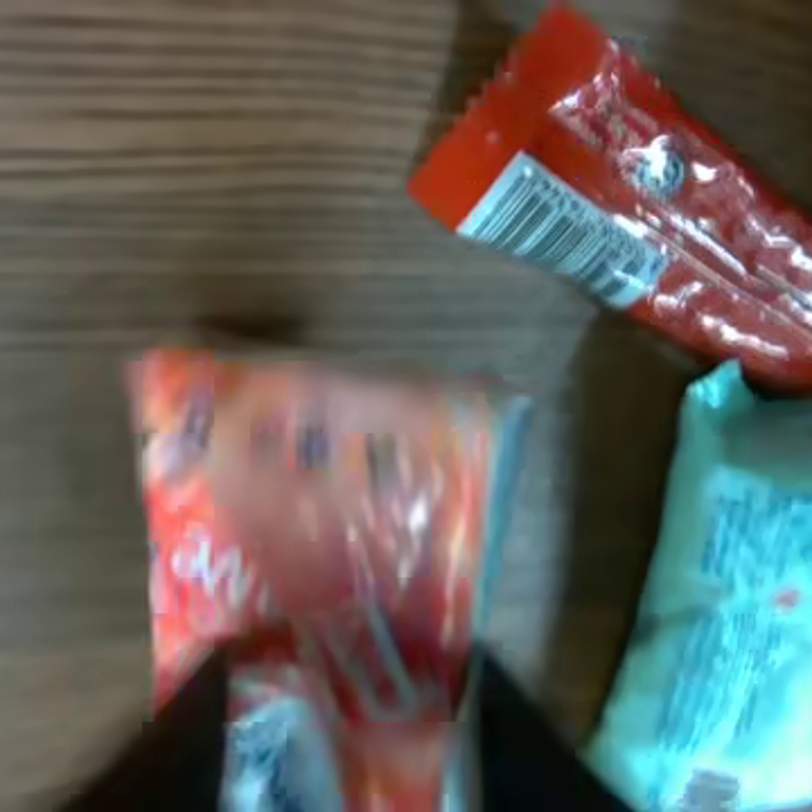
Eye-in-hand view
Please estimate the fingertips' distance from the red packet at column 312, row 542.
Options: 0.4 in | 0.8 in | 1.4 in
0.8 in
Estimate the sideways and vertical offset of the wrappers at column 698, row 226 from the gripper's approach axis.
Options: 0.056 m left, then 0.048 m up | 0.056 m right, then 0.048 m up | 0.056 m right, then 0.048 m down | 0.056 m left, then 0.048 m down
0.056 m right, then 0.048 m up
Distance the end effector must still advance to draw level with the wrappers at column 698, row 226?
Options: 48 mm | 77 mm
48 mm
